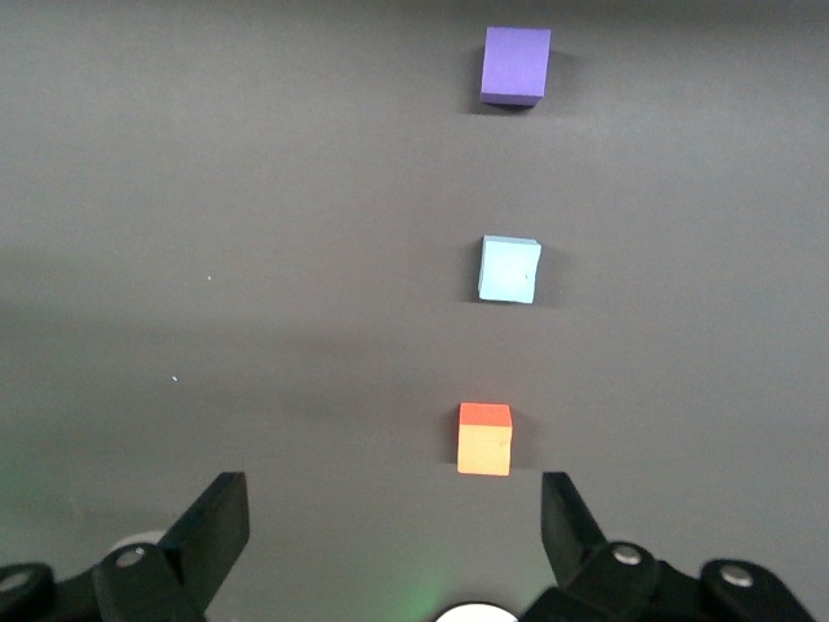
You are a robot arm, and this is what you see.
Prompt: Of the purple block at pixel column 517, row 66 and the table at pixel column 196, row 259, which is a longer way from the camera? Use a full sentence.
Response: Checking the purple block at pixel column 517, row 66 against the table at pixel column 196, row 259, the farther from the camera turns out to be the table.

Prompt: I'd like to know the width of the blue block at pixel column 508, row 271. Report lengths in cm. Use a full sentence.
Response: To grasp the blue block at pixel column 508, row 271, the gripper must open about 6.3 cm.

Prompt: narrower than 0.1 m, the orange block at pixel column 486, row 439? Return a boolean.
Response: true

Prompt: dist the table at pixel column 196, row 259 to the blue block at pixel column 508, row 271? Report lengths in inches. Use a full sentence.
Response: As the crow flies, the table at pixel column 196, row 259 to the blue block at pixel column 508, row 271 is 15.1 in.

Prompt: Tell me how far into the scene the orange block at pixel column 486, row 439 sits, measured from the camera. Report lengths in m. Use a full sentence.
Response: In camera coordinates, the orange block at pixel column 486, row 439 has a depth of 0.576 m.

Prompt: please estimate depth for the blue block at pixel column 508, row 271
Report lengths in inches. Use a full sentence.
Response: From where the picture was taken, the blue block at pixel column 508, row 271 is about 21.5 in away.

